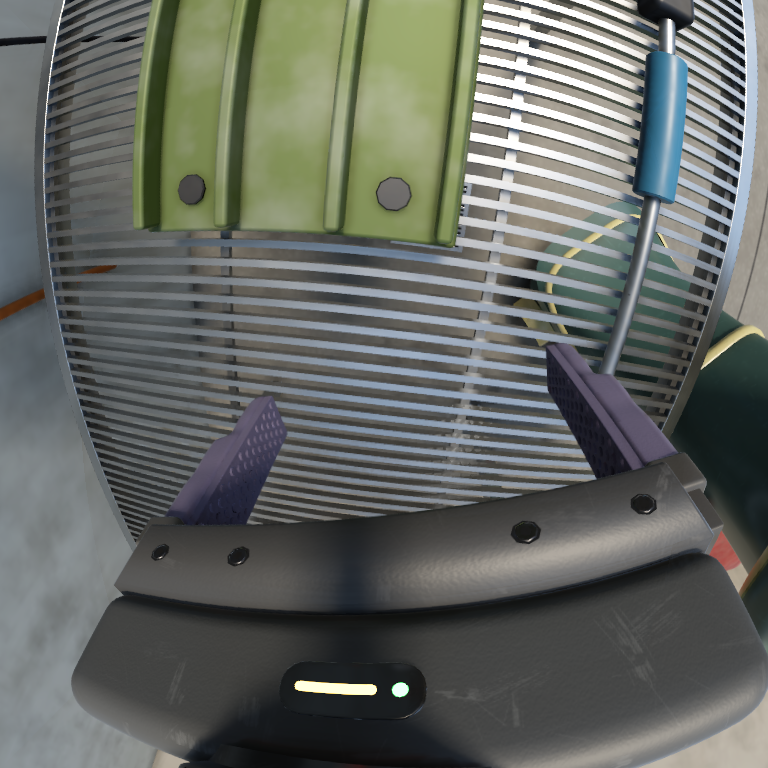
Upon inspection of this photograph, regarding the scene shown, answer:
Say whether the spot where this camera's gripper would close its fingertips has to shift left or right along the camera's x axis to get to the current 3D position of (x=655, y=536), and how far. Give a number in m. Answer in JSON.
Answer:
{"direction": "right", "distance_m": 0.031}

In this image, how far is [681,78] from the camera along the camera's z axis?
0.512 feet

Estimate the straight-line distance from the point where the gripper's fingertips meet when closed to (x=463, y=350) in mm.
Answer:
1044

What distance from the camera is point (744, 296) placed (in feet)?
3.171

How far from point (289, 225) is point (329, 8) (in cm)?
15.1

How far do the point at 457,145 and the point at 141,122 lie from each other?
19.8 centimetres

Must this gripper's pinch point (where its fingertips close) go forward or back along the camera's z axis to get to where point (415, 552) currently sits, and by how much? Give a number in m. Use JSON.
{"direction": "back", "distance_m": 0.095}

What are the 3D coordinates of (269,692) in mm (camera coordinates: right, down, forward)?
(-15, 41, 38)

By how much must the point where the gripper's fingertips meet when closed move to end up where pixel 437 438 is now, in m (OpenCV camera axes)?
(0.040, 0.047, 0.199)

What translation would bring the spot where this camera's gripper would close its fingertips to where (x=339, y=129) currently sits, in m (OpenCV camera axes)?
(-0.034, -0.142, 0.026)

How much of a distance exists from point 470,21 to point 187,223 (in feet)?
0.723

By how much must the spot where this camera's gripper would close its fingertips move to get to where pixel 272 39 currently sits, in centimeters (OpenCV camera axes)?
(-8.0, -22.0, 1.5)

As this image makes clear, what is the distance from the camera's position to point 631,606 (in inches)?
1.45

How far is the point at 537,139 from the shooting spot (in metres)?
0.852

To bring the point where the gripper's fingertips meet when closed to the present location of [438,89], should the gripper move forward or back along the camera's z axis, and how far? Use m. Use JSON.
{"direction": "forward", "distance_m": 0.030}

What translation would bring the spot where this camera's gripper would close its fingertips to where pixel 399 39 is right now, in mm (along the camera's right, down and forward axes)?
(0, -210, 15)

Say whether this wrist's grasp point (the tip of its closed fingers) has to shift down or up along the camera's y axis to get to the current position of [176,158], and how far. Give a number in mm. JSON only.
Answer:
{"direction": "up", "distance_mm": 157}

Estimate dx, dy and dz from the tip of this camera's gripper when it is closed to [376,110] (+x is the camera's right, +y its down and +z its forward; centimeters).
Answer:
(-1.4, -16.6, 3.9)

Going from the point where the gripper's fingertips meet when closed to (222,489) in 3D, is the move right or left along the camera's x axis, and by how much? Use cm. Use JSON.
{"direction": "left", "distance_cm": 5.9}

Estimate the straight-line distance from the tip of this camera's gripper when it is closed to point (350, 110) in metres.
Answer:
0.158
